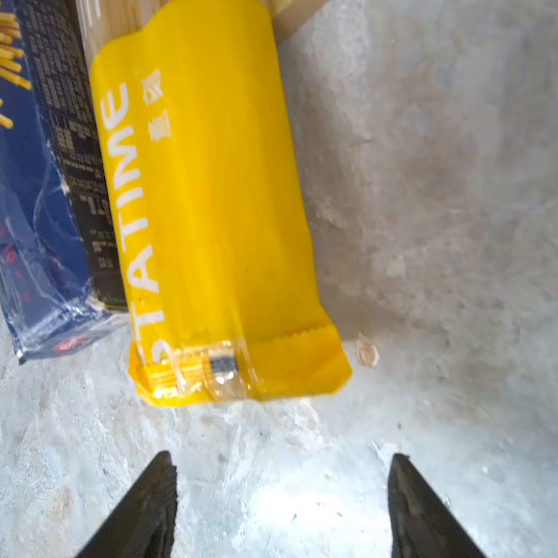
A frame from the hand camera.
Would a right-to-left scan of this photo reach the yellow PASTATIME pack at (x=210, y=191) before the dark blue pack at (x=23, y=166)?
1: no 2: yes
Answer:
2: yes
A gripper sweeps horizontally across the image from the right edge to the left edge. Which does it pass first, the dark blue pack at (x=23, y=166) or the yellow PASTATIME pack at (x=210, y=191)?
1: the yellow PASTATIME pack 2: the dark blue pack
Answer:
1: the yellow PASTATIME pack
